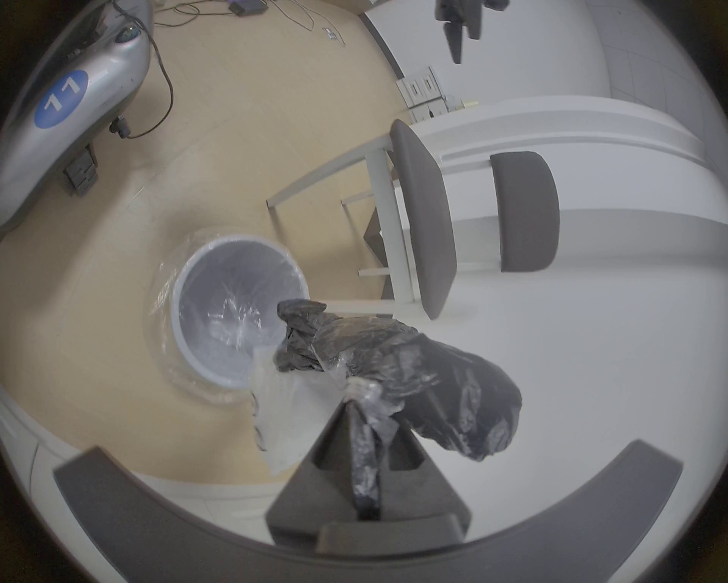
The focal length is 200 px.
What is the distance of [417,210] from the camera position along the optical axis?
1.005ft

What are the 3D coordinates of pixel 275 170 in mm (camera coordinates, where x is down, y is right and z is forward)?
(-395, -287, 541)

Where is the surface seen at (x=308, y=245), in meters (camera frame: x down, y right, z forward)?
(-0.163, -0.195, 0.661)

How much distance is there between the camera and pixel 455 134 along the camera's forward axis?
98.0cm

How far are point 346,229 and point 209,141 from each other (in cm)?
60.6

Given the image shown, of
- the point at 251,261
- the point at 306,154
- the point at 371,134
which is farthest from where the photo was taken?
the point at 371,134

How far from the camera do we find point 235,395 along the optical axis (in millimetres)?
422

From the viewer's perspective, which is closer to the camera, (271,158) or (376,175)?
(376,175)

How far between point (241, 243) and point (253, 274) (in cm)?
9.5

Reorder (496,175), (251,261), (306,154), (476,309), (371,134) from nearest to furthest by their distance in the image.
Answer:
(251,261), (496,175), (306,154), (476,309), (371,134)

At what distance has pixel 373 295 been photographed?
39.85 inches

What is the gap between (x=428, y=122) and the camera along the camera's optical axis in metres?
1.19

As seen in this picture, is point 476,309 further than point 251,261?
Yes

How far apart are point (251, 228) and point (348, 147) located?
28.08 inches

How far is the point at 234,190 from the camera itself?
1.431ft

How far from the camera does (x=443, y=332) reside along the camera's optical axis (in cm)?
80.3

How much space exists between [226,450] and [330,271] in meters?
0.68

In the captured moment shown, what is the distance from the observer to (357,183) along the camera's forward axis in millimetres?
918

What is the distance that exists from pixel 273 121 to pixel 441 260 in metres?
0.72

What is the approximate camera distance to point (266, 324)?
13.98 inches

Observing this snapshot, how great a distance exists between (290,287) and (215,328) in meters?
0.16

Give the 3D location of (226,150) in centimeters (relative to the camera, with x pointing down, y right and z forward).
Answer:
(-39.3, -38.1, 40.0)

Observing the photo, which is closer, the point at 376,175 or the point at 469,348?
the point at 376,175
